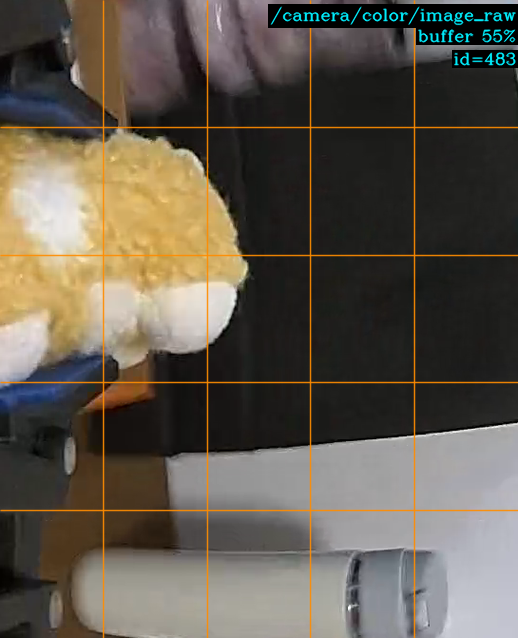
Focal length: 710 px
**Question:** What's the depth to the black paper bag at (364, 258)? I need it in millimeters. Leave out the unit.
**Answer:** 437

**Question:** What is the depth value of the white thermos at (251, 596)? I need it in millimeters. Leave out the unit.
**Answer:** 398

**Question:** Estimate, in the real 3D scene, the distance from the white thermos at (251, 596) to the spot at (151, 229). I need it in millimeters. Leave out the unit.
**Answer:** 323

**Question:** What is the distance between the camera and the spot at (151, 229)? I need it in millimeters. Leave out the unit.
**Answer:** 132

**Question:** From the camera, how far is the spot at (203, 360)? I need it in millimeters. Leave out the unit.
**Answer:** 465

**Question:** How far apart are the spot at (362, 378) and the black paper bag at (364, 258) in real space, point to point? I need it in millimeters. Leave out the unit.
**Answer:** 76

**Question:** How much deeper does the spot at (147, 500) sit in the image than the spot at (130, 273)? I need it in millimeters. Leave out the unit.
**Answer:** 414

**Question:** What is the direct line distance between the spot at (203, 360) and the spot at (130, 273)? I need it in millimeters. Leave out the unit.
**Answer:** 341

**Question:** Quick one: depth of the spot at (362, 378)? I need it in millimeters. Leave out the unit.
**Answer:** 422

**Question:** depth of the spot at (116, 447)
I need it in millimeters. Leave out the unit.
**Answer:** 481

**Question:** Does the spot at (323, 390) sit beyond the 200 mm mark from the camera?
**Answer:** yes

